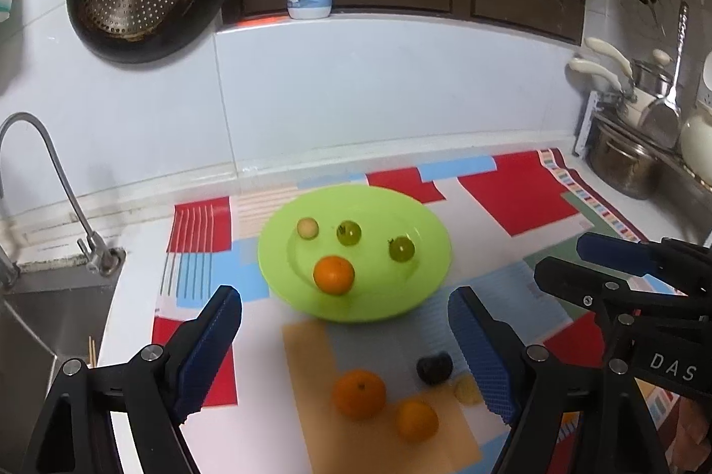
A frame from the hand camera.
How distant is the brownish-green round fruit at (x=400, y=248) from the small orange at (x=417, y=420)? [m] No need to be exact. 0.18 m
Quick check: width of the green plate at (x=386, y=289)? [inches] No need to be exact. 8 in
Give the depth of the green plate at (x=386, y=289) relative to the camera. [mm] 309 mm
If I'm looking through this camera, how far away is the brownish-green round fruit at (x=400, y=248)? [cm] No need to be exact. 33 cm
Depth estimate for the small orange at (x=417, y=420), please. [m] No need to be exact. 0.18 m
